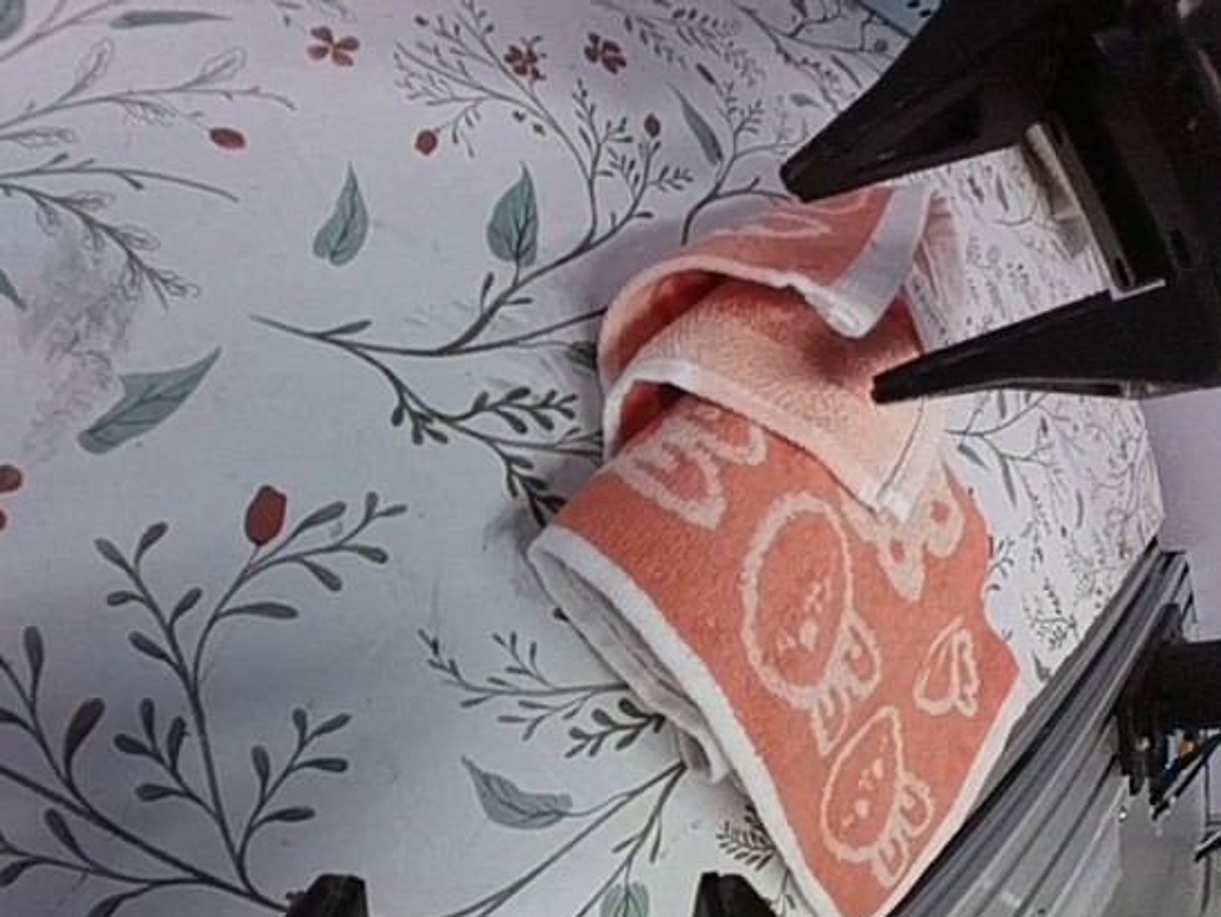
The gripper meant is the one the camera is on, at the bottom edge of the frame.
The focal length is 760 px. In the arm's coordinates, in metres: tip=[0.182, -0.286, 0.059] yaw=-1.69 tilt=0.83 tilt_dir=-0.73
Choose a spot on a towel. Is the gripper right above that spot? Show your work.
Towel: at (694, 325)
Going straight down, the gripper lands at: (386, 839)
Error right in the image: about 0.062 m
Error up in the image: about 0.112 m
Image right, in the arm's axes = (cos(yaw), sin(yaw)) = (cos(-1.69), sin(-1.69)) = (-0.119, -0.993)
Image up, in the arm's axes = (-sin(yaw), cos(yaw)) = (0.993, -0.119)
Move = error right * image right + error up * image up = 0.062 * (-0.119, -0.993) + 0.112 * (0.993, -0.119) = (0.104, -0.075) m
Target = tip + move = (0.182, -0.286) + (0.104, -0.075) = (0.286, -0.361) m
Distance to move = sqrt(0.104^2 + (-0.075)^2) = 0.128 m
Lined up (within 0.02 m)? 0.128 >= 0.02, so no
